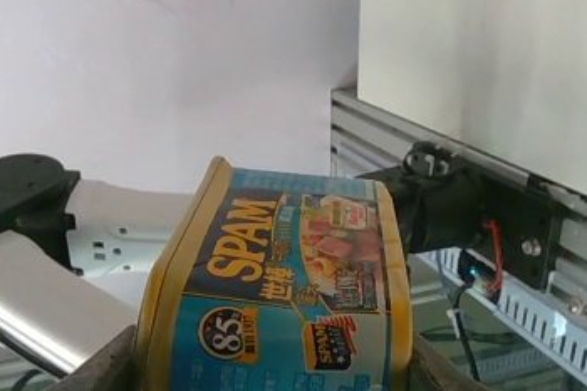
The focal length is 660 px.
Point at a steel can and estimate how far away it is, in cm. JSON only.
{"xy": [274, 349], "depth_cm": 12.1}
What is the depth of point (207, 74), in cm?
75.2
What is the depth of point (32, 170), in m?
0.488
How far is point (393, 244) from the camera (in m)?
0.147
